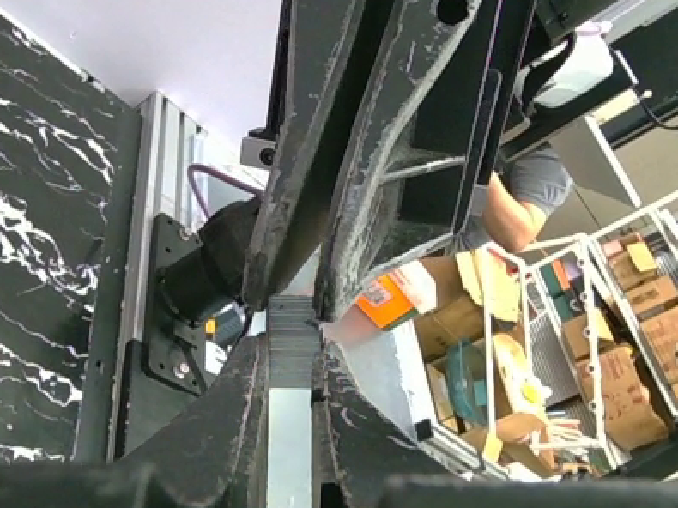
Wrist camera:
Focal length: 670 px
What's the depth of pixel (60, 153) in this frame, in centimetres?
62.8 centimetres
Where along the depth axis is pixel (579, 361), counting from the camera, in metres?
3.676 metres
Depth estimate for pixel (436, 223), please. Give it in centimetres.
19.7 centimetres
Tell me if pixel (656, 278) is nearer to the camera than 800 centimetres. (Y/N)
Y
